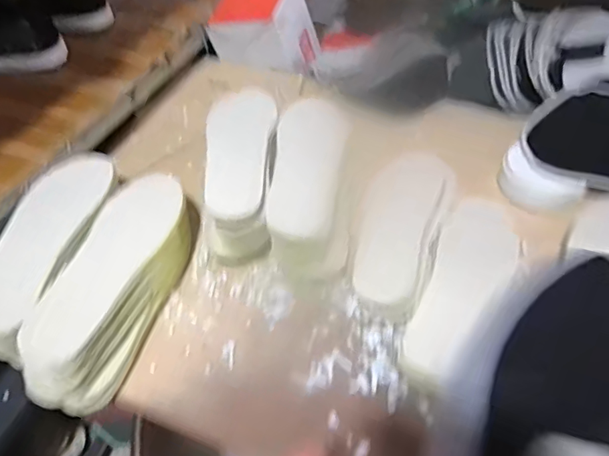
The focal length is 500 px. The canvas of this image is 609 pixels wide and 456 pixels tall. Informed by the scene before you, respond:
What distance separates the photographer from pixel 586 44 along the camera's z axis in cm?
81.3

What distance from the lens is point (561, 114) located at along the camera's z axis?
2.482 feet

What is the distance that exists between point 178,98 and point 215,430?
53.6 cm

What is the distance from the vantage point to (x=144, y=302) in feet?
1.691

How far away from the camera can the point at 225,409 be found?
0.485 m

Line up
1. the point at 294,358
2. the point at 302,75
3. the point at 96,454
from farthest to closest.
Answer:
the point at 96,454 > the point at 302,75 > the point at 294,358

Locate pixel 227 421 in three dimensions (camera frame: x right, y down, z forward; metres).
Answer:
(-0.075, 0.186, 0.478)

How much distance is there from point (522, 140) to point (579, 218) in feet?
0.490

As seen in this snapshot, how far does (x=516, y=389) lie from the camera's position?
289 mm

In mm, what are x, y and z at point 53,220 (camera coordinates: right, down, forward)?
(-273, -8, 528)

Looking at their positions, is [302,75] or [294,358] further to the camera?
[302,75]

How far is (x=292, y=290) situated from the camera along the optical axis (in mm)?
568

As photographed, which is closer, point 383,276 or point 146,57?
point 383,276

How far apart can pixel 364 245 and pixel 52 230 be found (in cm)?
34.0

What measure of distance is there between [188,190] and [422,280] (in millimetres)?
340

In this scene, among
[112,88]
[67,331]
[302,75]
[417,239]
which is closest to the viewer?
[67,331]

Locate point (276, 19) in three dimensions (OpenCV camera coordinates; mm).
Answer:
(-46, -338, 805)

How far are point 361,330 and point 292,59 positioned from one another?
0.490 meters

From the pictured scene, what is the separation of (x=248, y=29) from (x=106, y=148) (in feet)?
0.990

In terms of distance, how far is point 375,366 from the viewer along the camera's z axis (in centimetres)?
51.0

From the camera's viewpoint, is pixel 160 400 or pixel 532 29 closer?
pixel 160 400

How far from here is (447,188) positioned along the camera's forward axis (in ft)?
2.133

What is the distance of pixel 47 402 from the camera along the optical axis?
0.445 metres
